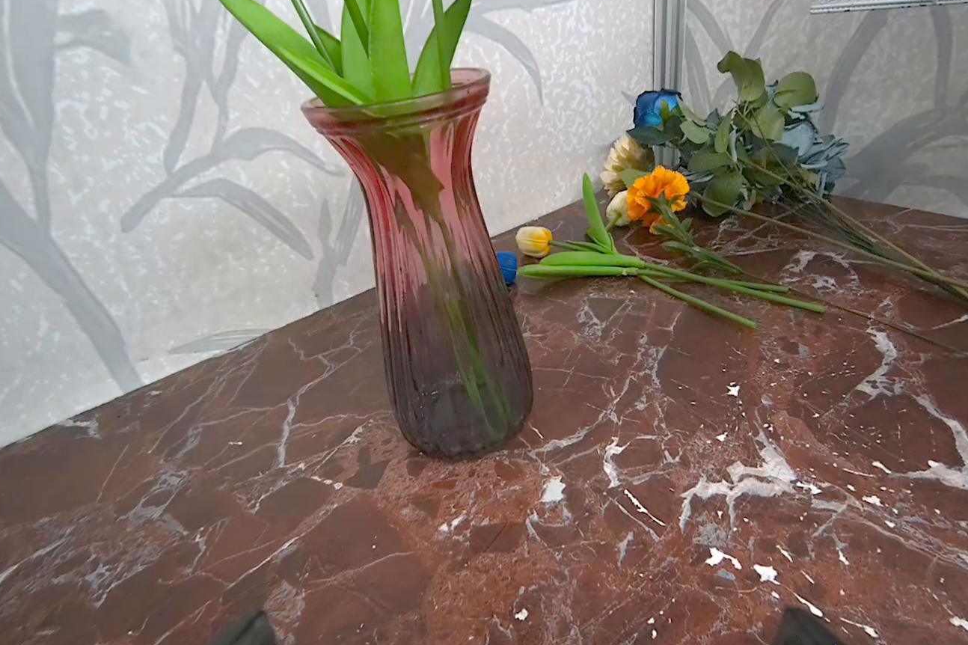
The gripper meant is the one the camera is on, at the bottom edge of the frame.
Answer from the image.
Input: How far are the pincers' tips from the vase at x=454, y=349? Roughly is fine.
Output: 9 in.
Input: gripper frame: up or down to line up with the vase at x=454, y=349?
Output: Down.
